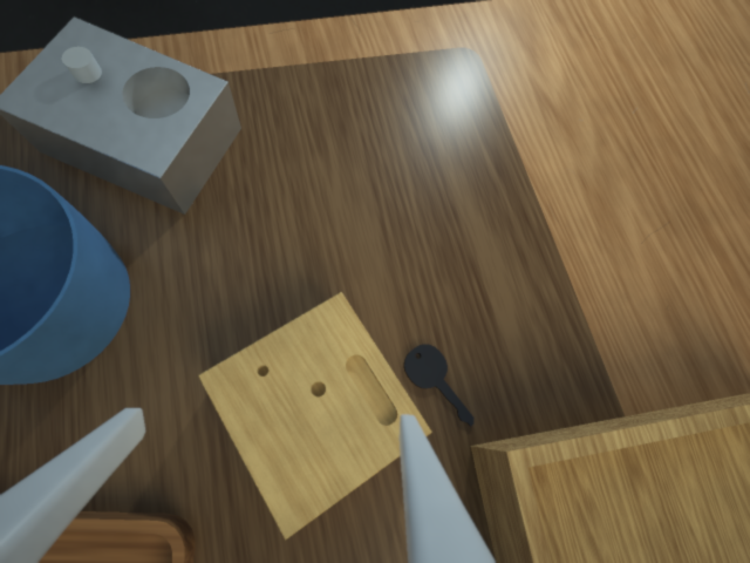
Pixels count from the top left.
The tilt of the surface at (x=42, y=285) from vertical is 90°.
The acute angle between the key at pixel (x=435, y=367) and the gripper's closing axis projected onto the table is 51°.
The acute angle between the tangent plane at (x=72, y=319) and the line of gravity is 1°.
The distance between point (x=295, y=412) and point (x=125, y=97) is 226 millimetres.
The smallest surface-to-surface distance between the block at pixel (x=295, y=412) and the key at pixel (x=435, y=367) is 13 millimetres.
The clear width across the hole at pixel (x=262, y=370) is 6 millimetres.
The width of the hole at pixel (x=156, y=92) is 41 millimetres.
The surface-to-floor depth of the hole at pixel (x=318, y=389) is 5 millimetres.
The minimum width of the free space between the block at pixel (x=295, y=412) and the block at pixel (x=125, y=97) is 114 millimetres.
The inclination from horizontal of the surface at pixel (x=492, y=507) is 90°.
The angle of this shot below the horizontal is 70°.
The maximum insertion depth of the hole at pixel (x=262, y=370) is 5 millimetres.
